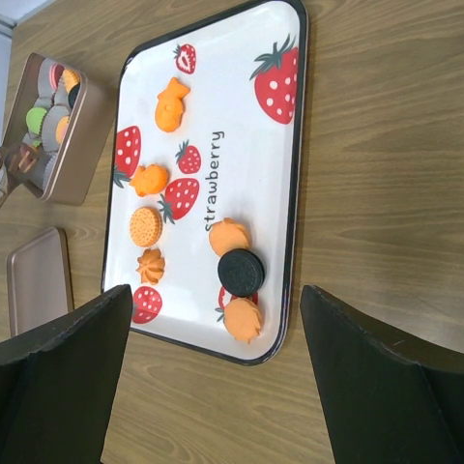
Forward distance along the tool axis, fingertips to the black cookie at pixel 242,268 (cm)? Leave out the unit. 11.5
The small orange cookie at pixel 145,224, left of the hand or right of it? left
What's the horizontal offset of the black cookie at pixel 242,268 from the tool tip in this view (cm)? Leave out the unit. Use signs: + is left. -2.4
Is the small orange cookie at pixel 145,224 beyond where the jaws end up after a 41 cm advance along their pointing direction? No
